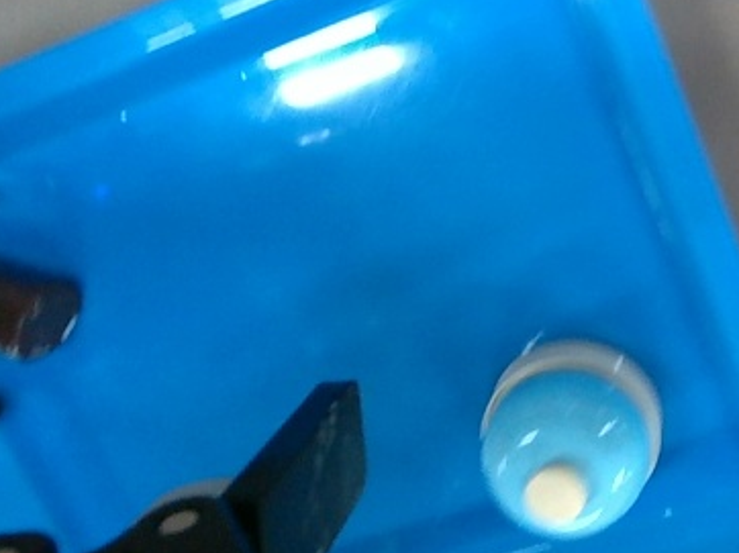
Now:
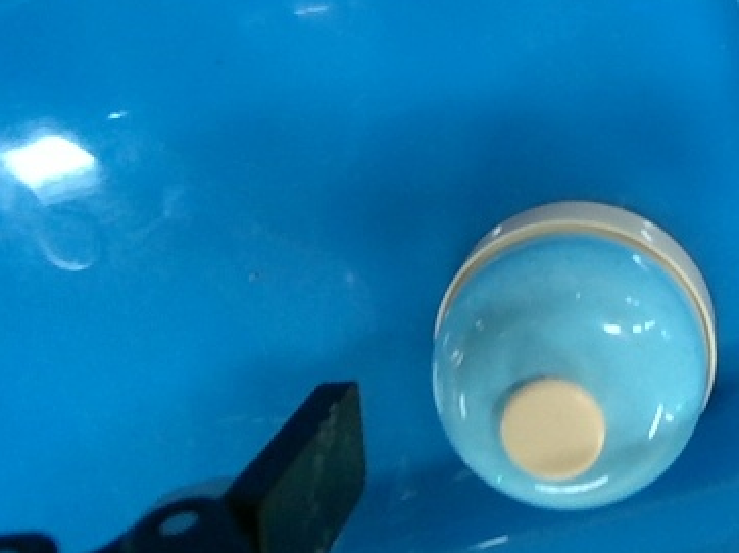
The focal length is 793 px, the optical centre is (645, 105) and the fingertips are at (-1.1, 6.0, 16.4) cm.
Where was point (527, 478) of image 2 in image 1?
[540, 522]
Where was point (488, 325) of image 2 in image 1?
[520, 427]
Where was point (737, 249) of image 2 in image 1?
[672, 367]
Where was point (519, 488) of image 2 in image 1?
[535, 528]
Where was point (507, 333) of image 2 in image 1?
[531, 433]
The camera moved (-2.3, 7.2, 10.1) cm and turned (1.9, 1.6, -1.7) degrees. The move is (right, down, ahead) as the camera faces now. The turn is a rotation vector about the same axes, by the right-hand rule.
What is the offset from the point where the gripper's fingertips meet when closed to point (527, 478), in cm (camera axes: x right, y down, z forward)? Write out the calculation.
Same point in image 1: (540, 522)
Lens distortion: too large to triangulate
Depth: about 15.3 cm
Right of the camera = (x - centre x) * depth / focal length = (527 - 645) * 15.3 / 793 = -2.3 cm
Down from the camera = (y - centre y) * depth / focal length = (478 - 105) * 15.3 / 793 = 7.2 cm
Offset = (right, down, depth) - fingertips = (-2.3, 7.2, 15.3) - (-1.1, 6.0, 16.4) = (-1.2, 1.2, -1.1) cm
Would the fingertips close on that exact spot? maybe
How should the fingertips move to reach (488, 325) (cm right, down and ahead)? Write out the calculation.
Same point in image 1: (520, 427)
Lens distortion: small
Without the rotation = (520, 427) rotated by (-1.9, -1.6, 1.7) degrees = (485, 455)
Parallax in y = 455 - 325 = 130 px
Pixels from centre = 455 - 105 = 350 px
Depth = (focal length * move down - pixels from centre * move ahead) / parallax = (793 * 7.2 - 350 * 10.1) / 130 = (5709.6 - 3535) / 130 = 2174.6 / 130 = 16.7 cm
Right of the camera = (x - centre x) * depth / focal length = (488 - 645) * 16.7 / 793 = -3.3 cm
Down from the camera = (y - centre y) * depth / focal length = (325 - 105) * 16.7 / 793 = 4.6 cm
Offset = (right, down, depth) - fingertips = (-3.3, 4.6, 16.7) - (-1.1, 6.0, 16.4) = (-2.2, -1.4, 0.3) cm
Would the fingertips close on that exact spot? maybe
